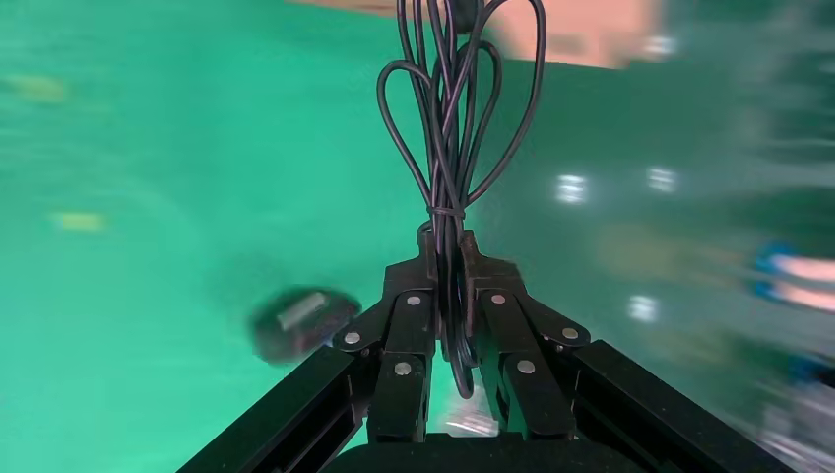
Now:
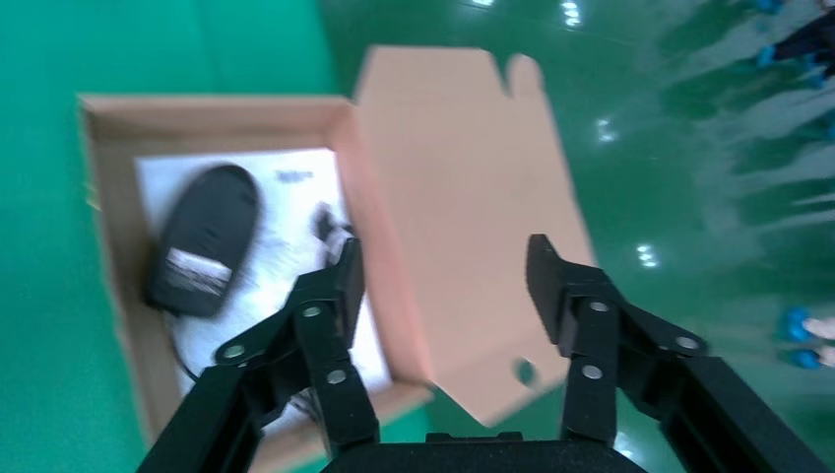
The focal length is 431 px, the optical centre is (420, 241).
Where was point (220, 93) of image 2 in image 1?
out of view
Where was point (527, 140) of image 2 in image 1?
out of view
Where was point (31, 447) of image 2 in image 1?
out of view
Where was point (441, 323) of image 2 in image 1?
out of view
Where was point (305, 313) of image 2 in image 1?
on the gripper
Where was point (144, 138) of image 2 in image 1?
out of view
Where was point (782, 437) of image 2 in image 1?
on the gripper
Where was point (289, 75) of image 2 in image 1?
out of view
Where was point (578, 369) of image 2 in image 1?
on the gripper
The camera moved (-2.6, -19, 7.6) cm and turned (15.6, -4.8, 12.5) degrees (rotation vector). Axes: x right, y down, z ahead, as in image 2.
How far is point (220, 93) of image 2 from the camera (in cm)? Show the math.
Match in image 1: out of view, so can't triangulate
Depth by eye ≈ 34.7 cm
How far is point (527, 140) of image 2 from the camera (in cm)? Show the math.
Match in image 1: out of view, so can't triangulate
Depth by eye ≈ 43.9 cm
